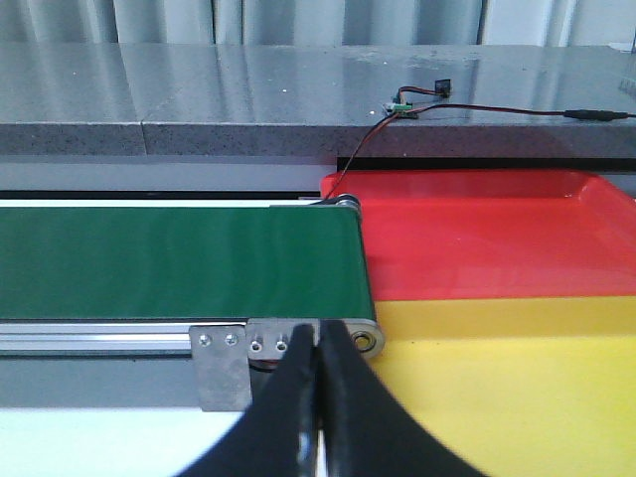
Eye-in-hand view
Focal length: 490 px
**What's farther from the viewpoint: the red tray located at <478, 234> or the yellow tray located at <517, 387>? Reply in plain English.**
I'd go with the red tray.

**Distance of point <532, 367> from the lens? Reply in plain English.**
Looks like 13.6 in.

**Need depth of point <222, 340> from the camera. Reply in plain English.**
Its depth is about 11.4 in.

**What distance separates point <331, 255> from the camera? Reply in plain English.**
About 13.8 in.

**depth from camera for point <411, 405>
Reply in plain English.**
Depth: 12.5 in.

